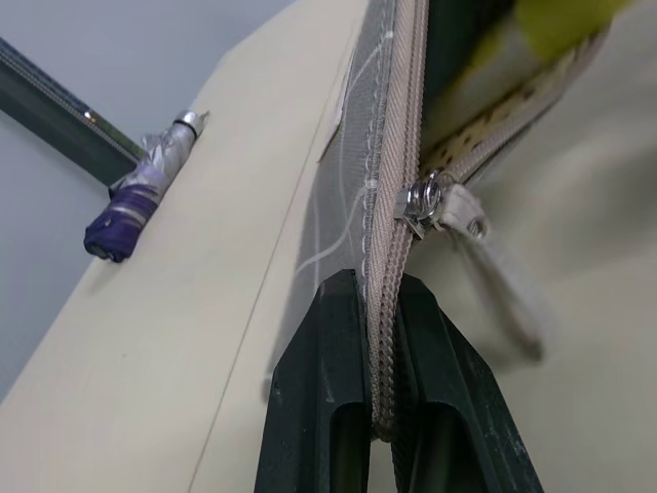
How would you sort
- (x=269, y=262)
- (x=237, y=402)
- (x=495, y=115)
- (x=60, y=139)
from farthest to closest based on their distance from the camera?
(x=60, y=139) > (x=269, y=262) > (x=237, y=402) > (x=495, y=115)

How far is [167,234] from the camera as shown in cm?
41.3

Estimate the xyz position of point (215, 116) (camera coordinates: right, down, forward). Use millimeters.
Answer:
(-167, -194, 595)

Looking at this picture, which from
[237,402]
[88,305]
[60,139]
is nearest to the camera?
[237,402]

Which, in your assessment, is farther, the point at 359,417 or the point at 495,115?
the point at 495,115

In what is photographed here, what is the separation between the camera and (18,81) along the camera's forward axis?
0.694 metres

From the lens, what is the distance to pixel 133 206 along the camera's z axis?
471mm

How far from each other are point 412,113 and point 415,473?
6.8 centimetres

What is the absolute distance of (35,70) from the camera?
2.284ft

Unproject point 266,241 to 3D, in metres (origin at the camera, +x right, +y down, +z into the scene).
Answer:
(-0.042, -0.004, 0.272)

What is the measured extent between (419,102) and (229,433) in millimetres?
166

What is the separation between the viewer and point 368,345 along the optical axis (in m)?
0.067

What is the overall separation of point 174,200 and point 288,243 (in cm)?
27.7

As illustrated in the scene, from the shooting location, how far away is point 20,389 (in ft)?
1.438

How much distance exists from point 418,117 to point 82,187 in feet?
3.109

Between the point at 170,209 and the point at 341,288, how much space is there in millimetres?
426

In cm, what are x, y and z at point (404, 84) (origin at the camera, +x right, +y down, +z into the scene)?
(1.7, -3.6, 8.8)

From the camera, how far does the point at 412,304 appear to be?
72mm

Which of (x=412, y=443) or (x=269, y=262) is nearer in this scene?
(x=412, y=443)

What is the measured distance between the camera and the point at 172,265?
355 millimetres

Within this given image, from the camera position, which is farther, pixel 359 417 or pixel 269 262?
pixel 269 262

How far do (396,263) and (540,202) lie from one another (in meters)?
0.095

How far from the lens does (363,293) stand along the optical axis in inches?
2.92
